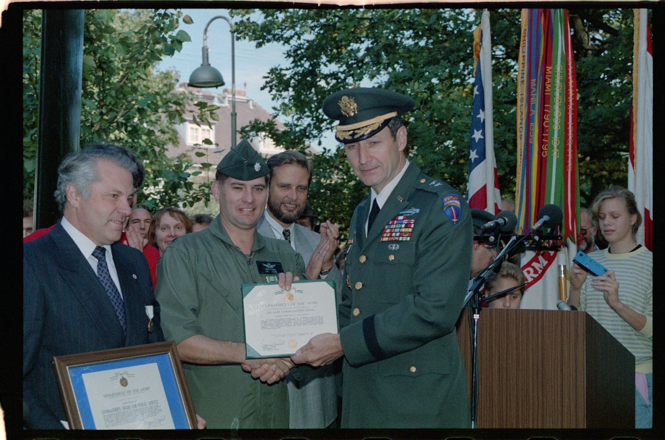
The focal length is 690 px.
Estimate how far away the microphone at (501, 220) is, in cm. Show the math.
Edges: (481, 227), (515, 227)
True span parallel to the image plane ≈ 19.1 cm
Span in the image = 515 − 481 = 34 px
Distance from the camera = focal length × true span ÷ span in the image = 690 × 19.1 ÷ 34 = 387.6 cm
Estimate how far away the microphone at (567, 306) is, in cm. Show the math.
Edges: (557, 307), (577, 308)
True span parallel to the image plane ≈ 10.9 cm
Span in the image = √((577 − 557)² + (308 − 307)²) = 20 px
Distance from the camera = focal length × true span ÷ span in the image = 690 × 10.9 ÷ 20 = 376.1 cm
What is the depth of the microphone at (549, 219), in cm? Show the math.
Edges: (531, 230), (560, 208)
True span parallel to the image plane ≈ 20.8 cm
Span in the image = √((560 − 531)² + (230 − 208)²) = 36 px
Distance from the camera = focal length × true span ÷ span in the image = 690 × 20.8 ÷ 36 = 398.7 cm
